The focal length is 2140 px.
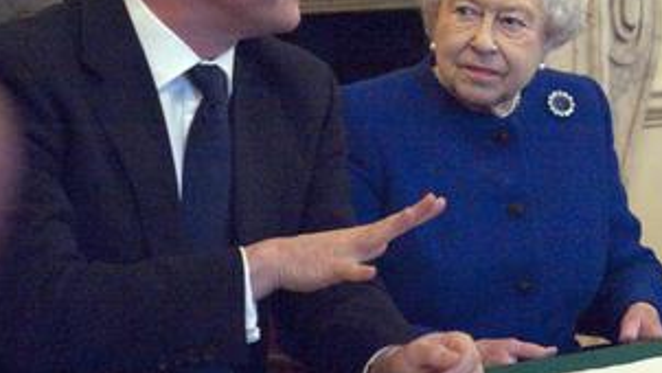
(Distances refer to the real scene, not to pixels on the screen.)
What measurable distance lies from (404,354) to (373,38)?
3192 mm

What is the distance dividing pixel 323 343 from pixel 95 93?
1.57 feet

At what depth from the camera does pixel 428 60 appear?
379cm

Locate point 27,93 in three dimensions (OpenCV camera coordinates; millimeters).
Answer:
(-402, -124, 2862)

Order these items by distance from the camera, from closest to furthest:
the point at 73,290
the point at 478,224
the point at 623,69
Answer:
the point at 73,290 → the point at 478,224 → the point at 623,69

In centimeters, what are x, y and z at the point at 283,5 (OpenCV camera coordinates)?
(-7, -27, 322)

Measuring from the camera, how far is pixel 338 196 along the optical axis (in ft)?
10.2

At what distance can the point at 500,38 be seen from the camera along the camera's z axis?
3659mm

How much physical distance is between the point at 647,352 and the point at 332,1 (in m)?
2.65

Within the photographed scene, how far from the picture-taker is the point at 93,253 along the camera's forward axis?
114 inches

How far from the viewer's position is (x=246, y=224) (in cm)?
297

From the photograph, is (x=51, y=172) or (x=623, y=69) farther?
(x=623, y=69)

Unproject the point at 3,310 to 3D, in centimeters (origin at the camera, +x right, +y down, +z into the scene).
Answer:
(-41, 15, 271)

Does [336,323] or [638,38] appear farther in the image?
[638,38]

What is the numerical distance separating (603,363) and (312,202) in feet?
1.64

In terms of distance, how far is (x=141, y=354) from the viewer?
8.82 ft

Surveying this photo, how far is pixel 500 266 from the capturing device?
11.8 feet

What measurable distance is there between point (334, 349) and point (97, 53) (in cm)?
55

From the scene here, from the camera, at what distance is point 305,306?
115 inches

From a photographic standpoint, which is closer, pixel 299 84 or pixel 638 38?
pixel 299 84

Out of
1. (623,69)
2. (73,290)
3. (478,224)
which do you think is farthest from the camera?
(623,69)

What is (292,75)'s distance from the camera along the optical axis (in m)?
3.12

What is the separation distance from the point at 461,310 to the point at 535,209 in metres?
0.24
